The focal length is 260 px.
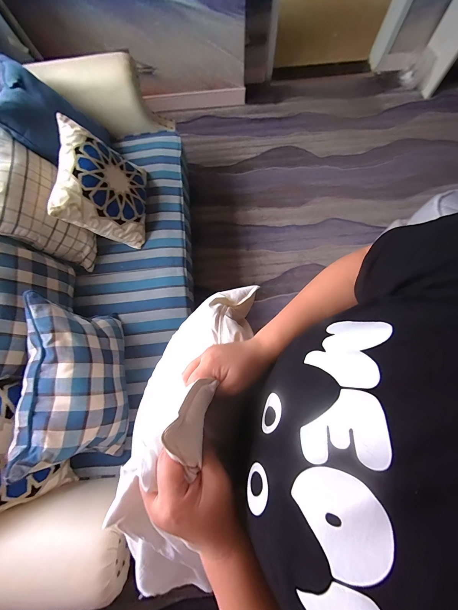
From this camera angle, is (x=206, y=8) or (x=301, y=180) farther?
(x=301, y=180)

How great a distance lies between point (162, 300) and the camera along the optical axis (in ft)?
3.607

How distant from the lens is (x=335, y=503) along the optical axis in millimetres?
183

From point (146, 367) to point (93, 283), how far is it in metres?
0.457

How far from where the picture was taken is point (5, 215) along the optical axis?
2.771ft

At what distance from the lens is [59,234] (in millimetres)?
996

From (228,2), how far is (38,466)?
2149 mm

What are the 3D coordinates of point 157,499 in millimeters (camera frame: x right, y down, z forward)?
(-68, 187, 249)

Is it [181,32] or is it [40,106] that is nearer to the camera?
[40,106]

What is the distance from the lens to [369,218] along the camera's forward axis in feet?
5.797

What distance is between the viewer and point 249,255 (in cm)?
163.8

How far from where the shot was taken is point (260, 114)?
78.90 inches

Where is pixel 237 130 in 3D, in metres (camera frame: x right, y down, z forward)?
(0.068, -1.386, 2.069)

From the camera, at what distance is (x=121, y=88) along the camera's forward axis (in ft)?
3.916

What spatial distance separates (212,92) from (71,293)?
1.742 metres

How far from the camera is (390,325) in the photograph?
21.4cm

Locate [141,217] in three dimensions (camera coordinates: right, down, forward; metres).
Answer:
(-0.384, -0.384, 1.138)

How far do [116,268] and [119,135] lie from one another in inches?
28.82

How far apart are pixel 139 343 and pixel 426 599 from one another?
101.9 cm

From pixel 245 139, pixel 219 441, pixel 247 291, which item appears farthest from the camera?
pixel 245 139

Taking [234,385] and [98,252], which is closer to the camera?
[234,385]

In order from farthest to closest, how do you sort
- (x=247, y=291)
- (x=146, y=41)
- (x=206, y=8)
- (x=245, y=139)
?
(x=245, y=139), (x=146, y=41), (x=206, y=8), (x=247, y=291)

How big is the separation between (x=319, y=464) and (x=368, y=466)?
3.5 centimetres
